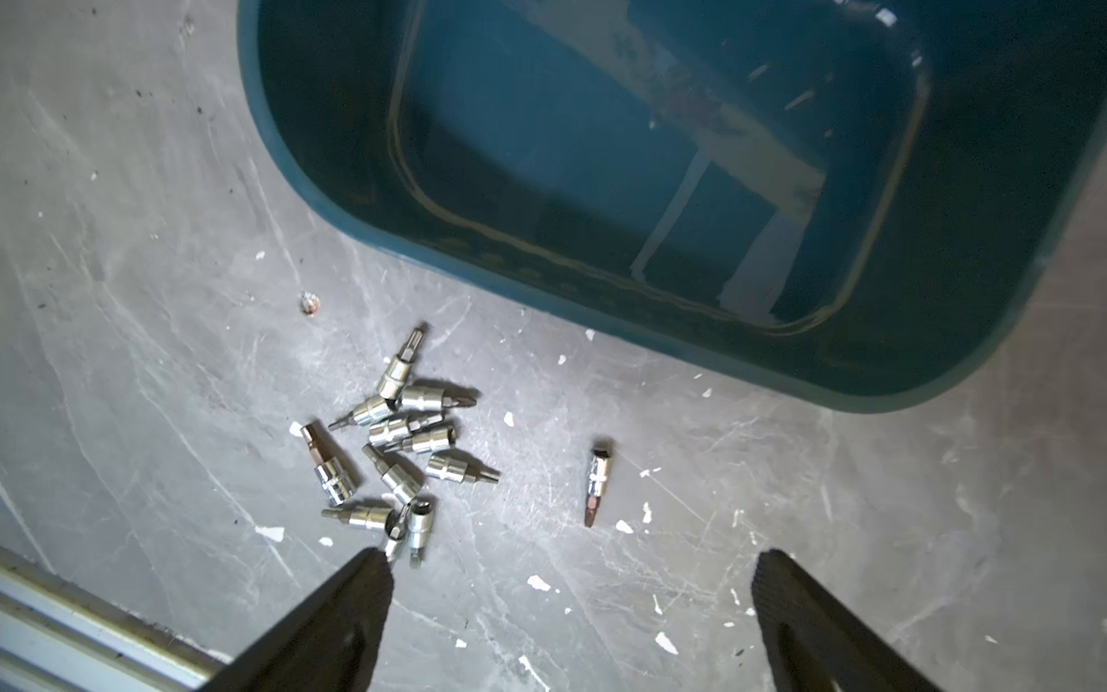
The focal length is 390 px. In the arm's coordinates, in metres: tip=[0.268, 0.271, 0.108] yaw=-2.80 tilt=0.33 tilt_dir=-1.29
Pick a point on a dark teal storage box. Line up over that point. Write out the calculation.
Dark teal storage box: at (778, 188)
Where the gripper would land: (560, 423)
Offset right in the image ≈ 0.099 m
Offset up in the image ≈ 0.107 m
Image right, in the arm's axes = (cos(yaw), sin(yaw)) = (cos(-2.80), sin(-2.80)) = (-0.942, -0.335)
Image up, in the arm's axes = (-sin(yaw), cos(yaw)) = (0.335, -0.942)
Move = offset right · image right + offset up · image up = 0.099 · (-0.942, -0.335) + 0.107 · (0.335, -0.942) = (-0.057, -0.134) m
Goal = tip + move = (0.268, 0.271) + (-0.057, -0.134) = (0.211, 0.137) m
Distance to move = √((-0.057)² + (-0.134)²) = 0.146 m
Already lined up (within 0.02 m)? 0.146 ≥ 0.02, so no
